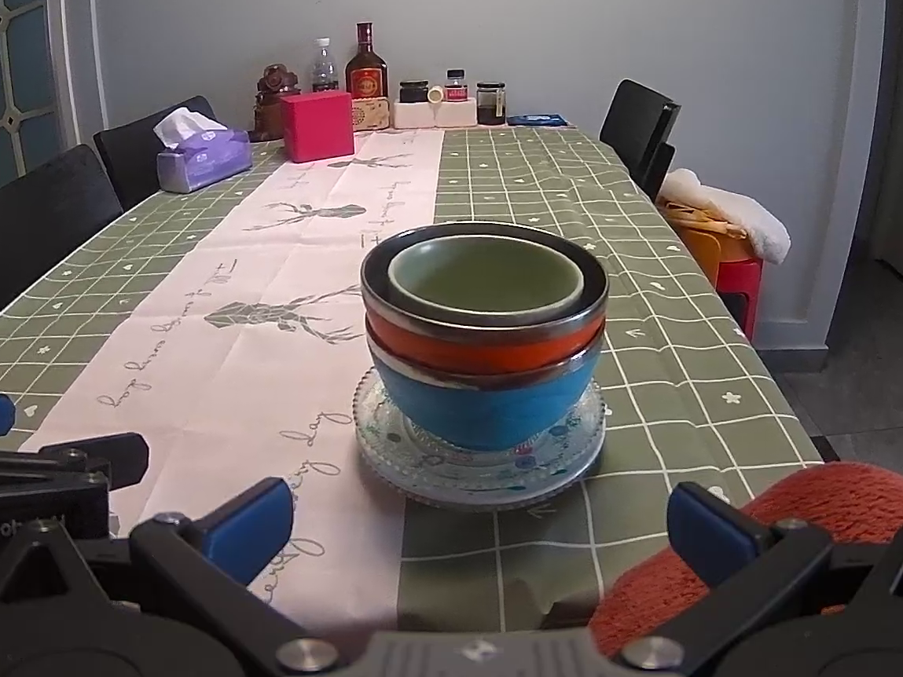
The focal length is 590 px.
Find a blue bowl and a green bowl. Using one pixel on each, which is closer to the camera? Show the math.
Blue bowl: at (475, 413), depth ≈ 28.0 cm
Green bowl: at (449, 279), depth ≈ 31.8 cm
Comparison: 28.0 < 31.8
Answer: blue bowl
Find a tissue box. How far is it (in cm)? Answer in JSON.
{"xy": [205, 158], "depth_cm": 88.7}
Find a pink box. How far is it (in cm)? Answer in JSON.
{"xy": [314, 118], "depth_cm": 98.1}
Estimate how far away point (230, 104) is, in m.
1.31
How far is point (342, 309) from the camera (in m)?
0.51
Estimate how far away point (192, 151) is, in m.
0.86
